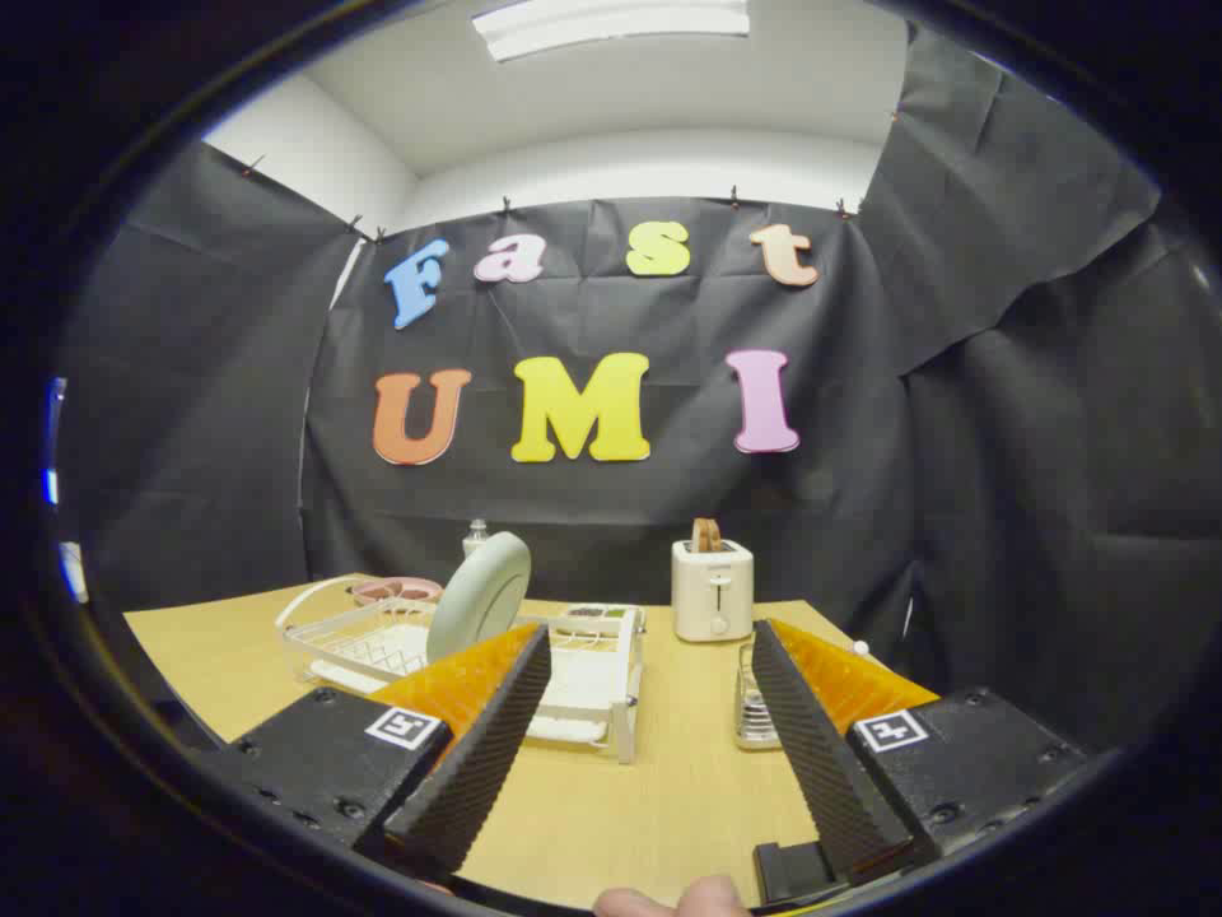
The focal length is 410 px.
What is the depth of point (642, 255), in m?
1.11
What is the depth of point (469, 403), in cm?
98.8
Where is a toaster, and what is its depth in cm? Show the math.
Location: (708, 571)
Endpoints: (672, 590), (752, 590)
Size in the image = 752 - 672 = 80 px
True size ≈ 12.4 cm
Distance = focal length × true size / size in the image = 410 × 12.4 / 80 = 63.5 cm
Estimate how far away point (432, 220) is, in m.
1.10
